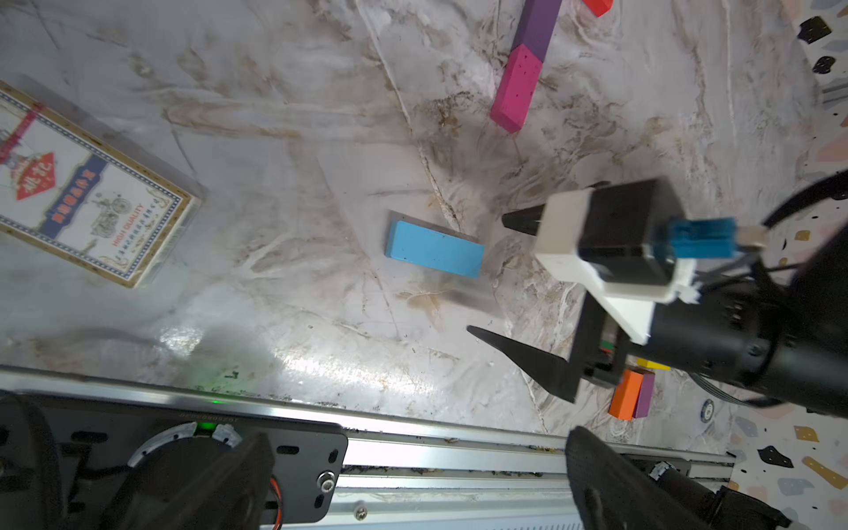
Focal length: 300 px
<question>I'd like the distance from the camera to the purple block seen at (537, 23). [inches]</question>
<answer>10.5 in</answer>
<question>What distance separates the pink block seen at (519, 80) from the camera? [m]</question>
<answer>0.263 m</answer>
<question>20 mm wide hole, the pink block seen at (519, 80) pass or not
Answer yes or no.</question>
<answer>No</answer>
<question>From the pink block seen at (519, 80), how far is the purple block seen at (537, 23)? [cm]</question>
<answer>5.2 cm</answer>
